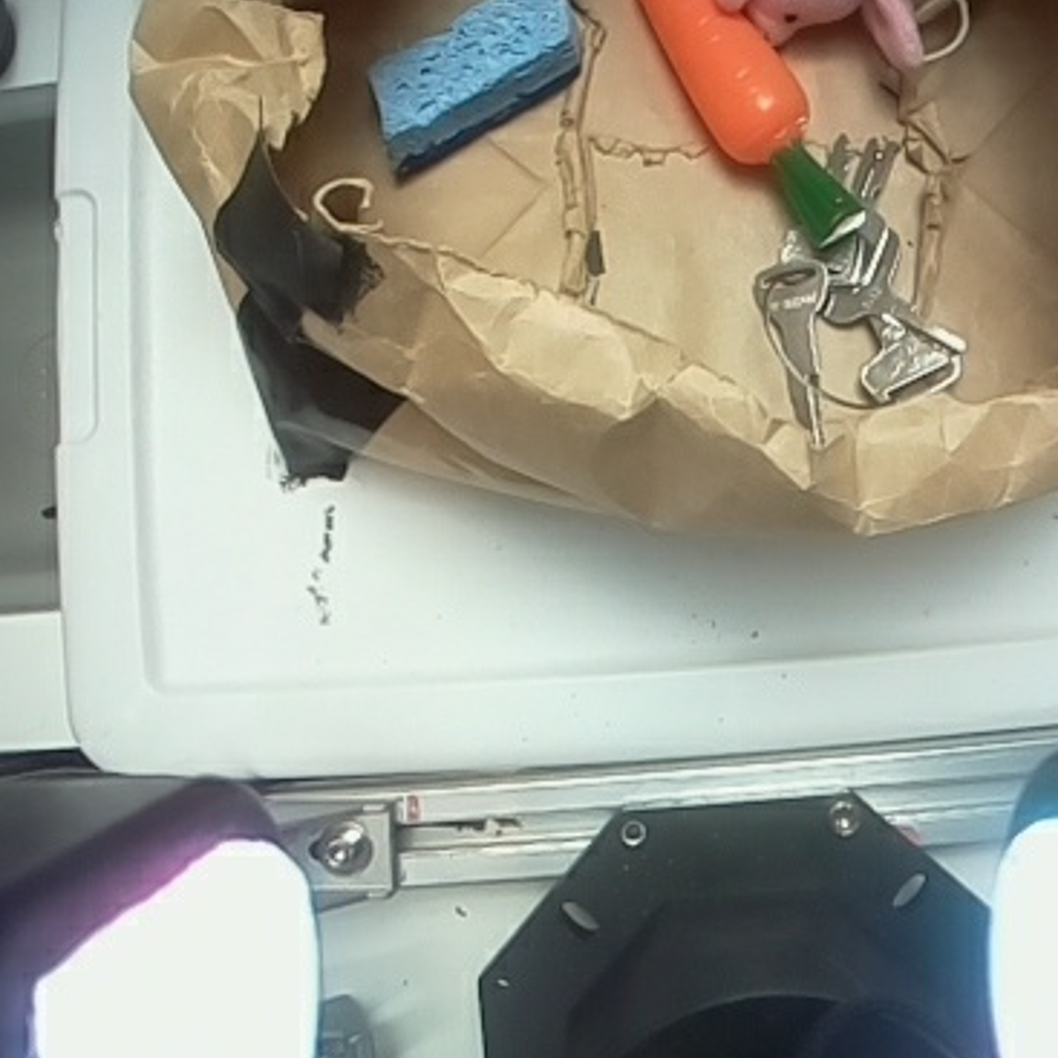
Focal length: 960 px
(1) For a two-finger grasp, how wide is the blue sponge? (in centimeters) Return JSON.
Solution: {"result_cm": 3.3}
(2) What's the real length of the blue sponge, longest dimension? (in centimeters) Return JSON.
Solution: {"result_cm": 7.0}
